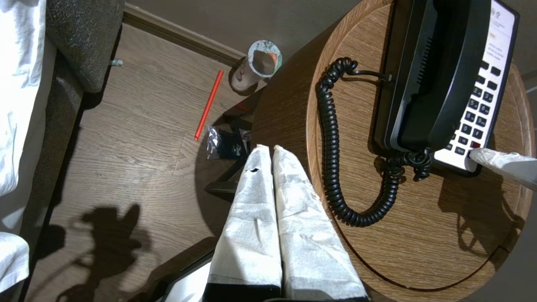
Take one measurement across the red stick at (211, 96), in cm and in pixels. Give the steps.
True size: about 23.8 cm
Endpoints: (195, 140), (222, 70)
Apparent size = sqrt((222 - 195)^2 + (140 - 70)^2) = 75 px
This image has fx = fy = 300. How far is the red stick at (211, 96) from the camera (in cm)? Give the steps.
Depth = focal length * true size / apparent size = 300 * 23.8 / 75 = 95.2 cm
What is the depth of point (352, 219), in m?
0.32
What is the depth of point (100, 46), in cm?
55.9
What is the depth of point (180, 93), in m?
0.89
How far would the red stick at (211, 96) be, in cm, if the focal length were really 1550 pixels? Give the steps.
Depth = focal length * true size / apparent size = 1550 * 23.8 / 75 = 491.9 cm
